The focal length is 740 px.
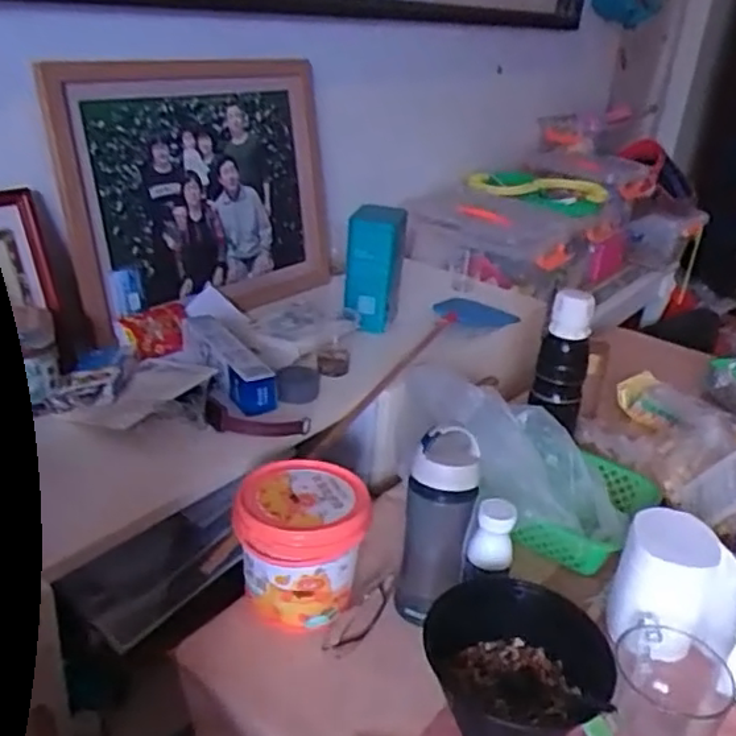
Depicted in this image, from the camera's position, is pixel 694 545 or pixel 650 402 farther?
pixel 650 402

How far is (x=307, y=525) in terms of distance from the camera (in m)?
0.70

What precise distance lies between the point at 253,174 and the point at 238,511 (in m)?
0.67

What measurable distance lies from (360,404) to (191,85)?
52.2 centimetres

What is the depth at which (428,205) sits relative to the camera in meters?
1.55

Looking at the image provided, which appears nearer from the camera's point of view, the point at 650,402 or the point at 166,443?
the point at 166,443

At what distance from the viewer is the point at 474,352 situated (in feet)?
4.01

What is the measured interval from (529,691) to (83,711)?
480 millimetres

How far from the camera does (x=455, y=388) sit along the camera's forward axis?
0.95 m

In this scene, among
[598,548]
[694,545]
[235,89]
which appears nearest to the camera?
[694,545]

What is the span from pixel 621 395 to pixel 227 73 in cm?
78.9

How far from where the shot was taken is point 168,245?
3.545 feet

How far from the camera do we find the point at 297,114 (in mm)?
1215

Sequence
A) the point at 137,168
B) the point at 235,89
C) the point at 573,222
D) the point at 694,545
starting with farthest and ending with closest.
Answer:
the point at 573,222, the point at 235,89, the point at 137,168, the point at 694,545

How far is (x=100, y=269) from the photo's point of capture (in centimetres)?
101.4

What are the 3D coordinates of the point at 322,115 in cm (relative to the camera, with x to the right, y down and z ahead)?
(-8.9, -49.4, 144.6)

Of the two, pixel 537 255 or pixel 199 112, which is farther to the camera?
pixel 537 255

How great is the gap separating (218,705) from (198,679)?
0.03 metres

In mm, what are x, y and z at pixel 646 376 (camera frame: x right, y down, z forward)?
(454, 14, 1205)

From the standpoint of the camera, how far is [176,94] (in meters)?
1.05

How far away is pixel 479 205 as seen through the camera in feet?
5.20

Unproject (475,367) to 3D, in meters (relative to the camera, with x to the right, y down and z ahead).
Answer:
(0.179, -0.001, 1.231)

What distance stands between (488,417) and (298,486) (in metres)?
0.29
